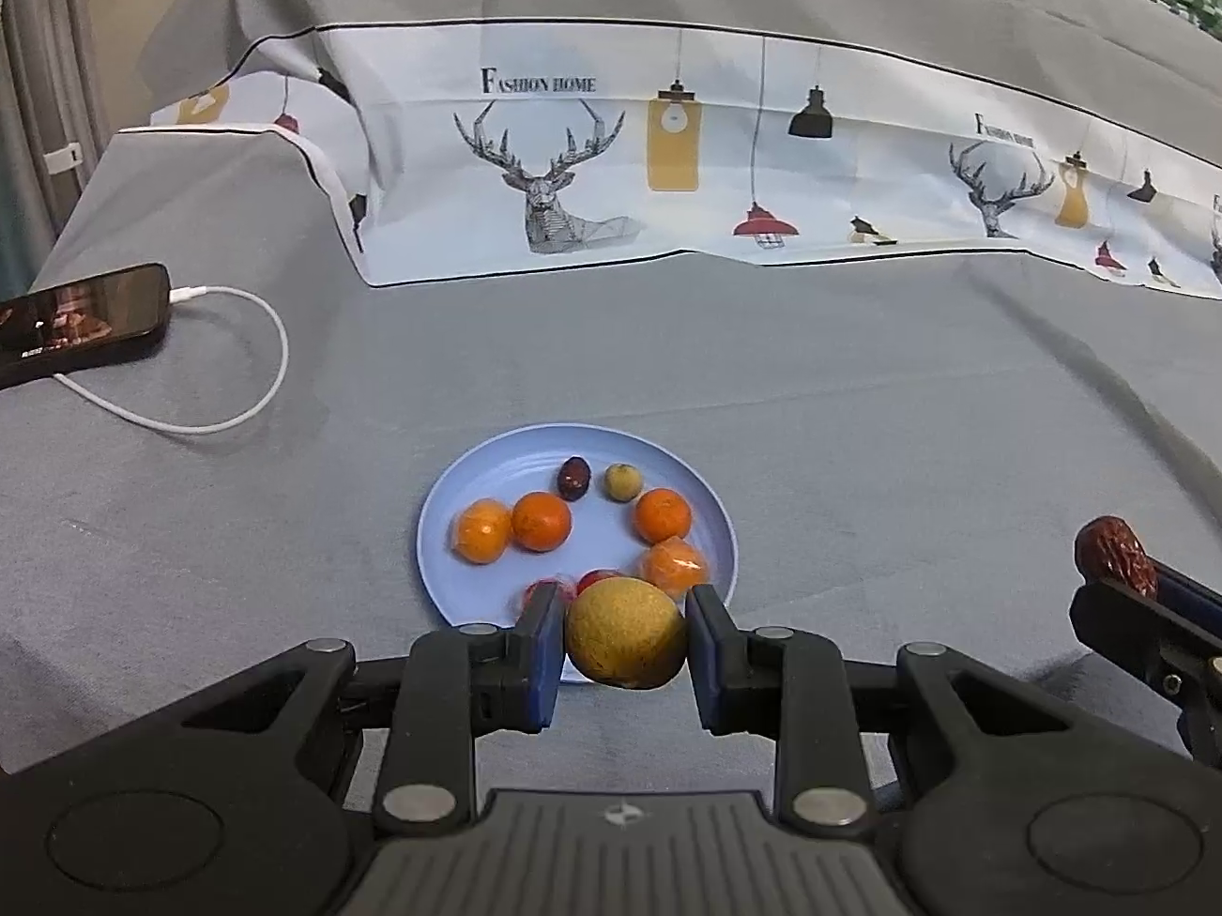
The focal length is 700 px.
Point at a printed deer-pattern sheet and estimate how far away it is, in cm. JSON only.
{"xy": [480, 145], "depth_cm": 69.3}
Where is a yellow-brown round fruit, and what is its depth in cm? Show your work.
Pixel: (626, 633)
Endpoints: (626, 577), (626, 687)
Apparent size = 687 - 577 = 110 px
Real size ~ 2.1 cm
Depth = focal length * real size / apparent size = 700 * 2.1 / 110 = 13.4 cm
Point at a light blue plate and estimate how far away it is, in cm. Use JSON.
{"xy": [516, 463], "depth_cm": 47.9}
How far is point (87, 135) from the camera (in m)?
0.67
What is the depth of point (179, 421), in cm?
30.3
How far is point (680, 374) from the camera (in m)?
0.59
